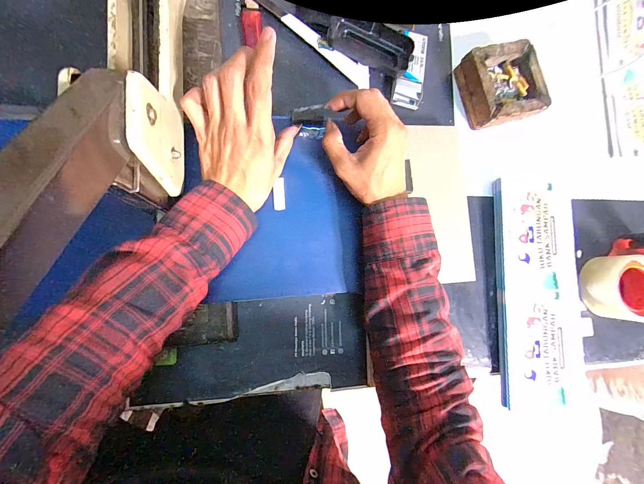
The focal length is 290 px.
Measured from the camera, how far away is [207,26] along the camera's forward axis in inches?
13.25

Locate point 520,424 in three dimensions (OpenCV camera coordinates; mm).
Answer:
(937, 863, 1366)

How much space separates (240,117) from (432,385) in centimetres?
30.7

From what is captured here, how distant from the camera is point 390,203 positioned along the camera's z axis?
294 millimetres

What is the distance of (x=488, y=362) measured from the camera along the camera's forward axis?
1.252ft

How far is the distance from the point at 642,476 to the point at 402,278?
2.179 metres

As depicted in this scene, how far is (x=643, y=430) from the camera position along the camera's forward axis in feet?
4.617

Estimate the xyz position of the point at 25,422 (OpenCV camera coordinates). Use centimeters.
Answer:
(-15.9, 9.6, 15.5)

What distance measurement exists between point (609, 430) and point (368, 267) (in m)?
1.883

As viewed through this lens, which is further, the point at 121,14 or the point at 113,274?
the point at 121,14

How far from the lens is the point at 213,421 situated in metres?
0.394

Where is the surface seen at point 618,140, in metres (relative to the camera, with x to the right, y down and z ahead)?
(0.464, -0.159, 0.452)

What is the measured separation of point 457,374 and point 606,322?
296 mm

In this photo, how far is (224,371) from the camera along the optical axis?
33.1cm

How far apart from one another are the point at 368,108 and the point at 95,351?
29.1cm

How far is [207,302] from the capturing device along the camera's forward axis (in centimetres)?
31.0

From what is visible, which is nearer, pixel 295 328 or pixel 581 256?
pixel 295 328

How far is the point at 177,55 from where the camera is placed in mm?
276

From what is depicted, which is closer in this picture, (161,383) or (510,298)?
(161,383)

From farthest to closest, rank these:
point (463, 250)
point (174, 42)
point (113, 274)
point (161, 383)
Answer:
point (463, 250), point (161, 383), point (174, 42), point (113, 274)

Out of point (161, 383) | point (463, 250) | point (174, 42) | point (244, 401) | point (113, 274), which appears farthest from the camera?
point (244, 401)

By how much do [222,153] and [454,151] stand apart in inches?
11.30

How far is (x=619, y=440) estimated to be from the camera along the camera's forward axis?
1.396 metres
